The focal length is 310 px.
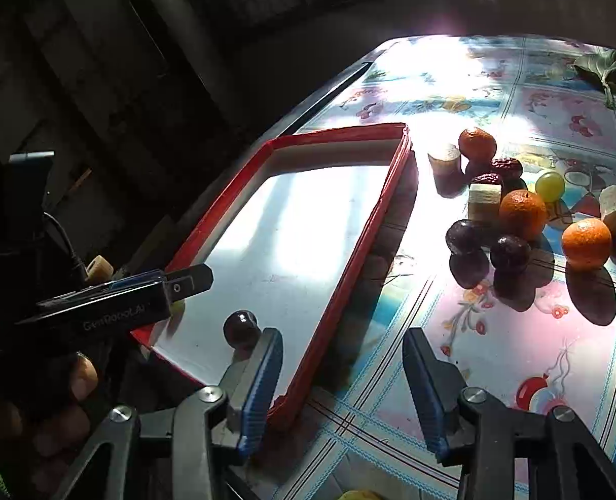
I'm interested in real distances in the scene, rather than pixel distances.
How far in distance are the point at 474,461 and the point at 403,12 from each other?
1550 millimetres

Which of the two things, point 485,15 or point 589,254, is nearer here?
point 589,254

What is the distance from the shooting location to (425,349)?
0.10 meters

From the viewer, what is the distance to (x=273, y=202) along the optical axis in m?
0.34

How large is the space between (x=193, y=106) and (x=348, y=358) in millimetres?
1870

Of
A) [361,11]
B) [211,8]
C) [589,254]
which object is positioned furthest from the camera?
[211,8]

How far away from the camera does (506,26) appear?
82.7 cm

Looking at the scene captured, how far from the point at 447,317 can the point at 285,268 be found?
14.0cm

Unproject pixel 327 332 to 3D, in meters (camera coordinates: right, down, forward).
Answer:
(0.011, 0.050, 0.186)

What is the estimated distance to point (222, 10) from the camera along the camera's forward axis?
1537 millimetres

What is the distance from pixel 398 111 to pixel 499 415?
0.39m

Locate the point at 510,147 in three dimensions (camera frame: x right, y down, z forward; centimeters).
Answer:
(19.2, -10.1, 24.2)

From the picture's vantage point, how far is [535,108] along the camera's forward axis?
0.861ft

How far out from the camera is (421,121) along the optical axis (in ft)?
1.10

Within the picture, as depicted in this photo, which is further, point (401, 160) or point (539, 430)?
point (401, 160)

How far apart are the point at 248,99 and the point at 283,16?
611mm

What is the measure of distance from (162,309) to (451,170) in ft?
0.80

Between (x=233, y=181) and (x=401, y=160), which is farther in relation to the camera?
(x=233, y=181)

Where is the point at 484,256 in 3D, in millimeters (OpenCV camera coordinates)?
(121, 4, 190)

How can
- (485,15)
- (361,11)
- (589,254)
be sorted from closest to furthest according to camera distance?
(589,254), (485,15), (361,11)

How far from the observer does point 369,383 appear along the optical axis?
0.17 metres

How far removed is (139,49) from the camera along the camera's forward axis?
1.36m

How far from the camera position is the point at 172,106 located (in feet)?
5.10
